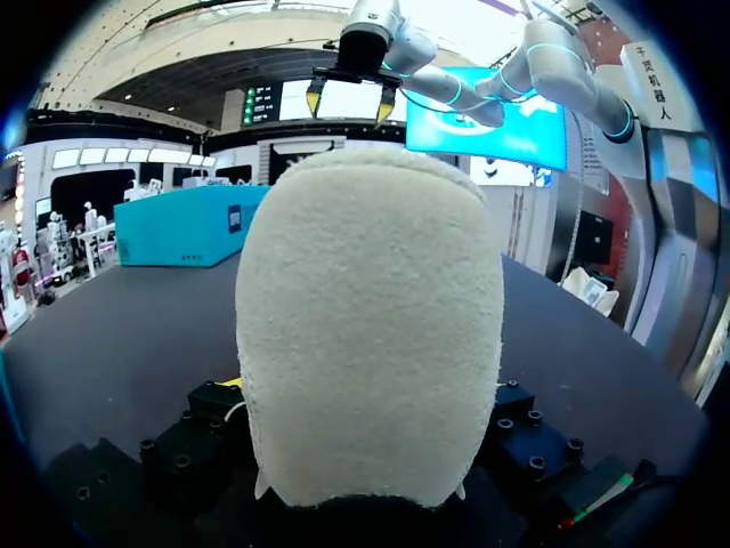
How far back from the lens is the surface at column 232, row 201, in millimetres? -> 405
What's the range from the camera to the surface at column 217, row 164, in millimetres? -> 5184
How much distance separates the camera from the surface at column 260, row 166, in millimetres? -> 5357
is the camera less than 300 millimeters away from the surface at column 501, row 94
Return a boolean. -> False
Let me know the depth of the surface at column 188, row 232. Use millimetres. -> 330
